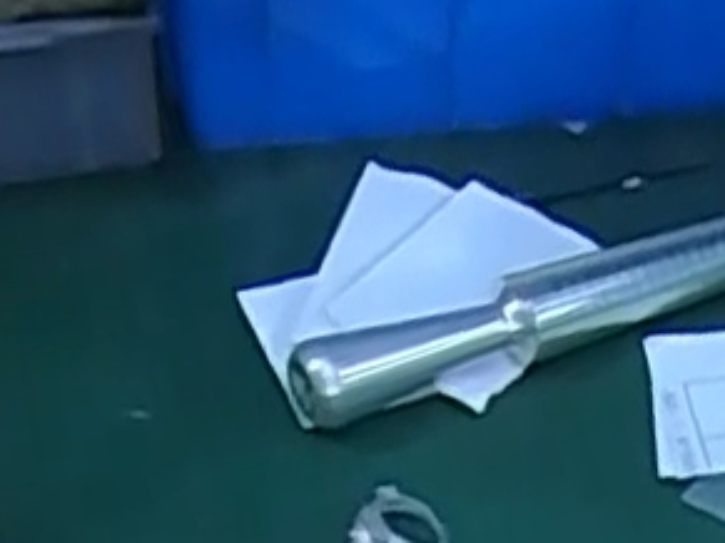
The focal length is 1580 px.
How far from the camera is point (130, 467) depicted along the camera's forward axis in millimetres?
398

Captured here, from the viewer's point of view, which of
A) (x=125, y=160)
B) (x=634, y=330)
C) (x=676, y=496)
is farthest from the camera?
(x=125, y=160)

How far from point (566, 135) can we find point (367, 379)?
0.458 feet

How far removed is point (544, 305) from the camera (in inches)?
16.01

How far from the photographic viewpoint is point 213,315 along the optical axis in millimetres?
425

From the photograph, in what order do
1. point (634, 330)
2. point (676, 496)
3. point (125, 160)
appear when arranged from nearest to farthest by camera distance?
point (676, 496)
point (634, 330)
point (125, 160)

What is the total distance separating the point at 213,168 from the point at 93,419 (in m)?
0.11

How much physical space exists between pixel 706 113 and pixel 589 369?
122 mm

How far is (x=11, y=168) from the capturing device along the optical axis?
1.615 feet

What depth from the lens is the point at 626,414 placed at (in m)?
0.40

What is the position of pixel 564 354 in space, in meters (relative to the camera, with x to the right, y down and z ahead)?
(0.053, 0.022, 0.416)

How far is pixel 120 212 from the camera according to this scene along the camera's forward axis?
1.566 feet

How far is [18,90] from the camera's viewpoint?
0.47 metres

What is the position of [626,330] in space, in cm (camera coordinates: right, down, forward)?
(7.1, 1.6, 42.1)

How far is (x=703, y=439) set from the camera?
389 millimetres

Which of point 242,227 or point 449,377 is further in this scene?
point 242,227

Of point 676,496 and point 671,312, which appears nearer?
point 676,496

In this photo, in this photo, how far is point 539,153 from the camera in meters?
0.49

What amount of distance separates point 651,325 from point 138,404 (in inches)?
5.39

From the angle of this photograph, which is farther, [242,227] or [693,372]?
[242,227]

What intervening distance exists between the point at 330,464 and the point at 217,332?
0.05 m

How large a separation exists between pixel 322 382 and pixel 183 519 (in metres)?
0.05

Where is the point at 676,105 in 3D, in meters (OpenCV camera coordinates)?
(0.099, -0.053, 0.497)
